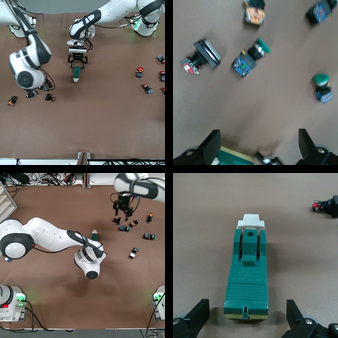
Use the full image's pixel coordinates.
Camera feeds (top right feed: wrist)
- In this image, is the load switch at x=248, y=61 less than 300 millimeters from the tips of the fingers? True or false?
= True.
